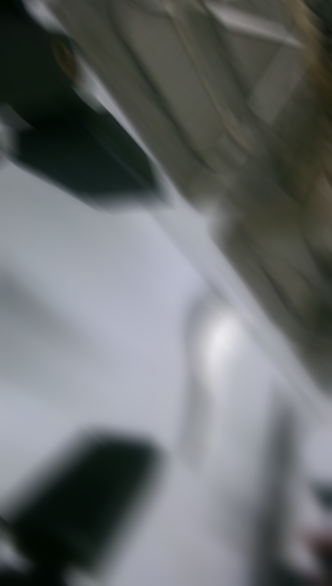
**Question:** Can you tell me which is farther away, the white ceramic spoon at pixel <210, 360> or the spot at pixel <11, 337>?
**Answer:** The white ceramic spoon at pixel <210, 360>.

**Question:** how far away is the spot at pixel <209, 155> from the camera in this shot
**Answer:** 23 centimetres.

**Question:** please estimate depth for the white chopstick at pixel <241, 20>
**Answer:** 24 centimetres.

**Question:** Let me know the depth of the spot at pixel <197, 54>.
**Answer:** 13 centimetres.

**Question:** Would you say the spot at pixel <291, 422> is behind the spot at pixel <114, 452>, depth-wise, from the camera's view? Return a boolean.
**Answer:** True

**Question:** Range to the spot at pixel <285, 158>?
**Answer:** 20 centimetres.

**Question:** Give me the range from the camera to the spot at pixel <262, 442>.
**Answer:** 32 centimetres.

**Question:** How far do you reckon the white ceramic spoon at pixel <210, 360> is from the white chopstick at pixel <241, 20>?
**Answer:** 28 centimetres.

